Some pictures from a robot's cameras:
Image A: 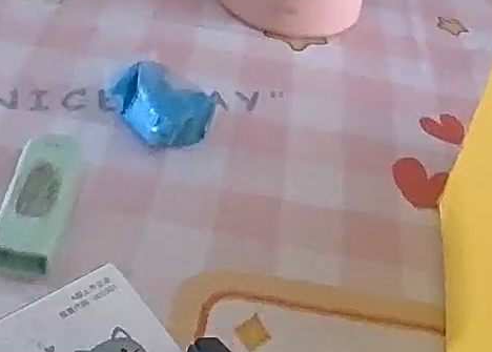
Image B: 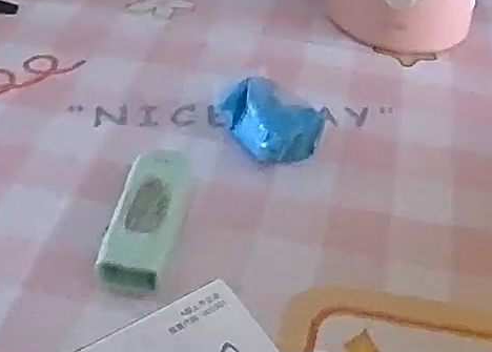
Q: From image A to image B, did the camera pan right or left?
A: left
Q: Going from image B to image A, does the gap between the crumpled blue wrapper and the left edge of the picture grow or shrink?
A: shrink
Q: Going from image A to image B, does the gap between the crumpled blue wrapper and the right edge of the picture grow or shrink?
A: shrink
